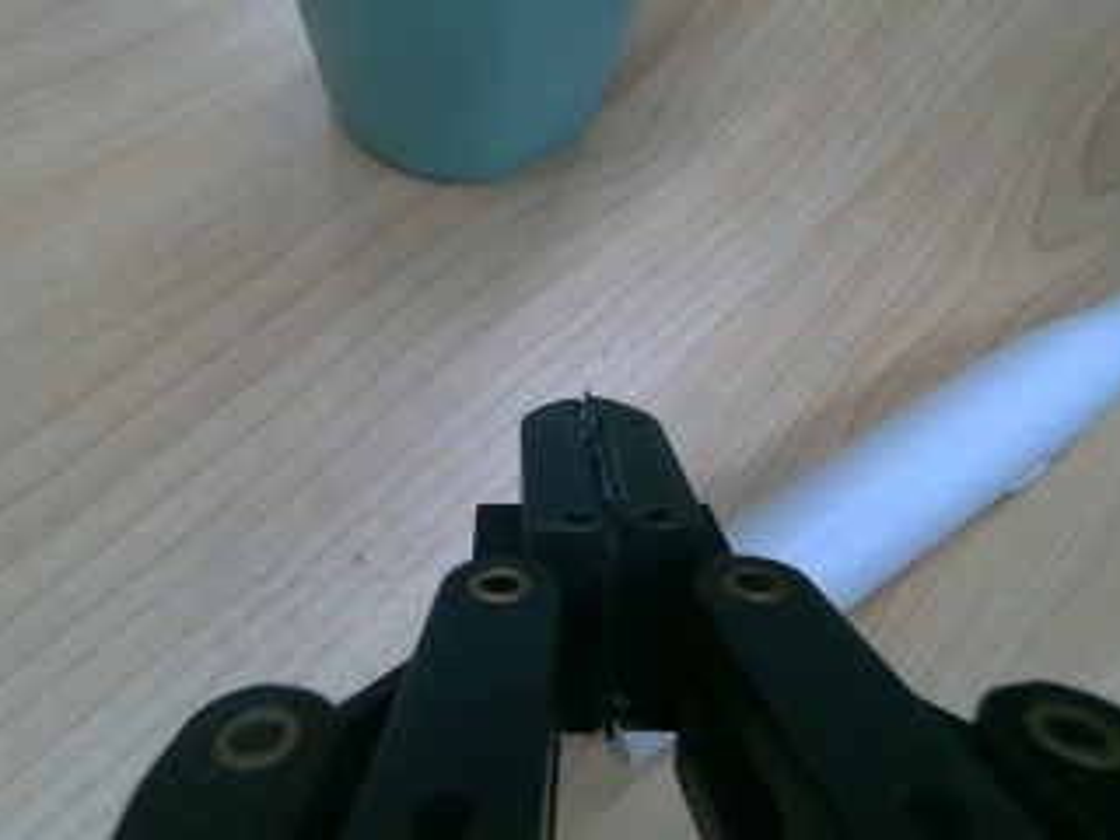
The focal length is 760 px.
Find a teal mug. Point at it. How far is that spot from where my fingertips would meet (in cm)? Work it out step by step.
Where the fingertips would meet: pixel (573, 463), depth: about 11.2 cm
Teal mug: pixel (463, 78), depth: about 15.7 cm
Ahead = object depth - fingertip depth = 15.7 - 11.2 = 4.5 cm
Right of the fingertips: about -1.8 cm
Down from the fingertips: about -7.7 cm
Total distance = sqrt(ahead^2 + right^2 + down^2) = sqrt(4.5^2 + (-1.8)^2 + (-7.7)^2) = 9.1 cm
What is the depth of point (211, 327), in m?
0.167
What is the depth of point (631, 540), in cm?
7.8
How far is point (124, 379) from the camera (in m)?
0.160
